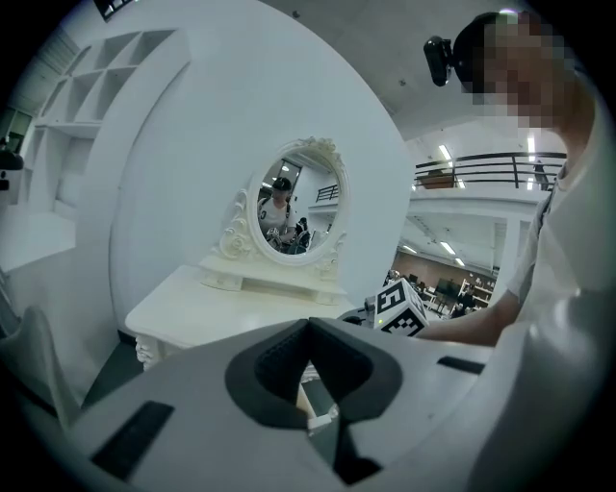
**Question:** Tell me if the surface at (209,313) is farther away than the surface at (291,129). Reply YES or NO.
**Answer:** NO

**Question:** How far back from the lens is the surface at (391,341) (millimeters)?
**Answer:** ~65 mm

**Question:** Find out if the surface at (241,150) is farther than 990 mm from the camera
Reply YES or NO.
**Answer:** NO

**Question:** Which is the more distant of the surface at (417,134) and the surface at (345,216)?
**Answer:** The surface at (417,134)

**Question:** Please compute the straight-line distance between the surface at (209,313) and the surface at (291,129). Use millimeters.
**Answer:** ~890 mm

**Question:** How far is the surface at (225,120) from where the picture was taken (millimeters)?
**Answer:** ~531 mm

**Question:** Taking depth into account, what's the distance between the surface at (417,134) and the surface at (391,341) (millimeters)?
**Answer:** ~5404 mm

